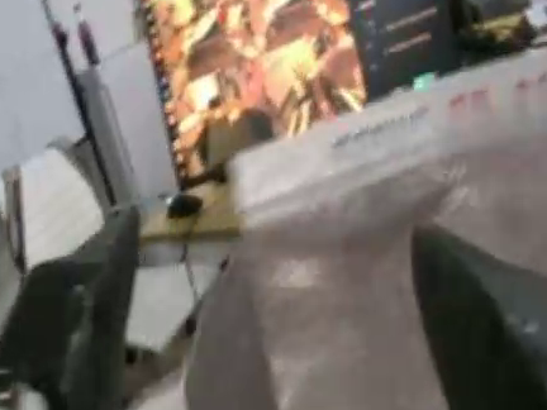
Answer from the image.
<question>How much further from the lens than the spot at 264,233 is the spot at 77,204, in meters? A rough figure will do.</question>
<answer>The gap is 2.3 m.</answer>
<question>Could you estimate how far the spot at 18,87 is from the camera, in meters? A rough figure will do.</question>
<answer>Around 3.0 m.</answer>
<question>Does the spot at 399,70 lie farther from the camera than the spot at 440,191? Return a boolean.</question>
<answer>true</answer>
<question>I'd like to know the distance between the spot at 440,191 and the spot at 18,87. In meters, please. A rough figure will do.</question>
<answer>Best guess: 3.0 m.</answer>
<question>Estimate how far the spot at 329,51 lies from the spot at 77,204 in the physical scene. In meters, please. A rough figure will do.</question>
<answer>Best guess: 1.6 m.</answer>
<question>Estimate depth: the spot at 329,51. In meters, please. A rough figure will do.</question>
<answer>Close to 1.4 m.</answer>
